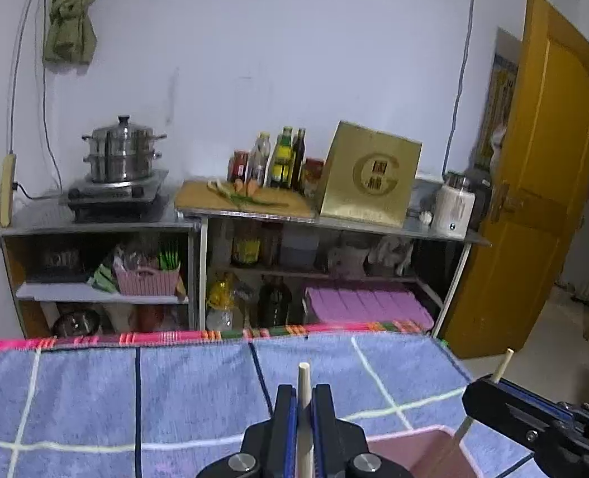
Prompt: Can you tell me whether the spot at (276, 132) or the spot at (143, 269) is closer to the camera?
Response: the spot at (143, 269)

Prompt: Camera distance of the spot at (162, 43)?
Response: 1.194 m

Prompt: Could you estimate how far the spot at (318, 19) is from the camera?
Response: 1.279 m

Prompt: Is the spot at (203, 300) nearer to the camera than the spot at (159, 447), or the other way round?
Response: the spot at (159, 447)

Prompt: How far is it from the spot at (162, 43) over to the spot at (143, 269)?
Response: 0.940 m

